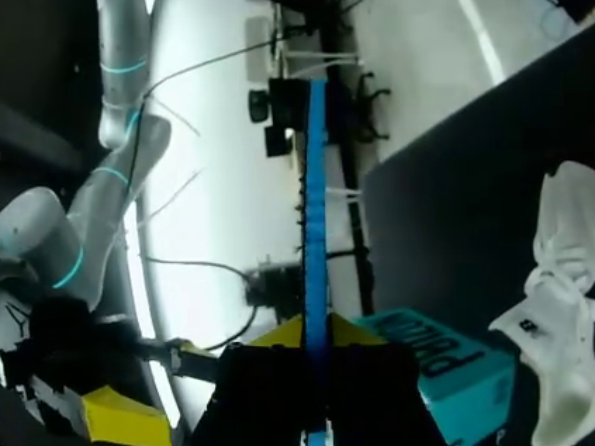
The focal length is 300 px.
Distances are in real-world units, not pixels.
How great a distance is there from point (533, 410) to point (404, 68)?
2.13 m

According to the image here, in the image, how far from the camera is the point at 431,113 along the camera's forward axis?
5.343 feet

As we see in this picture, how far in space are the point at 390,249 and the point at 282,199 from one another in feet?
7.95

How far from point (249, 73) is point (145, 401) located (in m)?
3.98

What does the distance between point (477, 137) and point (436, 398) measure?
0.37m

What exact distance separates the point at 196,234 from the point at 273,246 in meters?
0.84

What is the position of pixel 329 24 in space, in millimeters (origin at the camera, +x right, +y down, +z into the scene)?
(351, -2386, 2992)

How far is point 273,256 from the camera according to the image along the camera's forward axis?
3101 millimetres

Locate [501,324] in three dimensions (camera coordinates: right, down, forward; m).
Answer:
(0.146, 0.077, 0.170)

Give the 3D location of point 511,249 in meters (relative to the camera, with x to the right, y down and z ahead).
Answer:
(0.291, 0.042, 0.330)

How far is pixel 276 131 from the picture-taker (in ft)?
9.50

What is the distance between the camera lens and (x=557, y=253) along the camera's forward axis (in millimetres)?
182

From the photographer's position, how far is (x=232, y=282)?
10.091 feet

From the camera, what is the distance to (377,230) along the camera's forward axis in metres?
0.84

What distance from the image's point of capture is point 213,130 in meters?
3.10

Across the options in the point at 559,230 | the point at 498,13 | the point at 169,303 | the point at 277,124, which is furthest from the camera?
the point at 169,303

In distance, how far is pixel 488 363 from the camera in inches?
13.21

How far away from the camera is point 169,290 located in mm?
3042

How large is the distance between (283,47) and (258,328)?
2.80m

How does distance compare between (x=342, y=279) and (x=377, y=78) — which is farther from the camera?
(x=342, y=279)

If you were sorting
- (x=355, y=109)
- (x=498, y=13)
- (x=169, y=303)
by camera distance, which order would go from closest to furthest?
(x=498, y=13) → (x=355, y=109) → (x=169, y=303)

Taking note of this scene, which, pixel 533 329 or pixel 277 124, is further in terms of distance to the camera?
pixel 277 124

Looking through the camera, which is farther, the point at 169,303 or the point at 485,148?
the point at 169,303
